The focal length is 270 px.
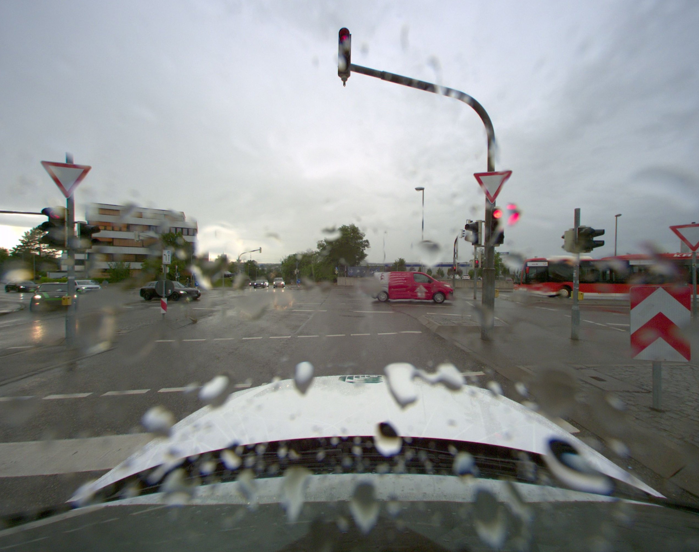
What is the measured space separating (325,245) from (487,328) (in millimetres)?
55337

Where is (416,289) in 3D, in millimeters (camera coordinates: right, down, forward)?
(3997, 762, 15610)

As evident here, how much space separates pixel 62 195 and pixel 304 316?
723 centimetres

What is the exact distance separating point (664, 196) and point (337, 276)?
43.9 metres

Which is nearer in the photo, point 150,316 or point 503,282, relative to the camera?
point 150,316

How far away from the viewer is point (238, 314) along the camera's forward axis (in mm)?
11646

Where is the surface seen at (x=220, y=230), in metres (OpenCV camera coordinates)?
(-18.32, -6.38, 38.42)

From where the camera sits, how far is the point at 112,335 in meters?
6.81

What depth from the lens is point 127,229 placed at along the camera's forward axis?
2263 inches

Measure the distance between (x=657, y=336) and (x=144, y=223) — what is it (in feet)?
244

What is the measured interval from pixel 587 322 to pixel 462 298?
15737 mm

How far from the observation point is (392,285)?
52.4 feet

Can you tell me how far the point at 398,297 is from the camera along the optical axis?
15.8 m

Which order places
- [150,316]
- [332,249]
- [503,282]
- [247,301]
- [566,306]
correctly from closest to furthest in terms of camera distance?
[566,306]
[150,316]
[247,301]
[503,282]
[332,249]

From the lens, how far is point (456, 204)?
6.40m

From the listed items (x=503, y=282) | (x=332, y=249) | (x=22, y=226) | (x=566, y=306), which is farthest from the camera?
(x=332, y=249)

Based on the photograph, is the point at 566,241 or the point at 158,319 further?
the point at 158,319

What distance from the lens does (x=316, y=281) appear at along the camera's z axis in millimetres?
73842

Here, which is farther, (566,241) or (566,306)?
(566,241)

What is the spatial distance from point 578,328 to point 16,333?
1387 cm

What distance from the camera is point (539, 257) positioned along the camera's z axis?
19288 mm

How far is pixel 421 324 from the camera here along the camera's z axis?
812 centimetres

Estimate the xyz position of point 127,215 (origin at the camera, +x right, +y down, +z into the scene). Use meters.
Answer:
(-46.81, -12.62, 57.44)
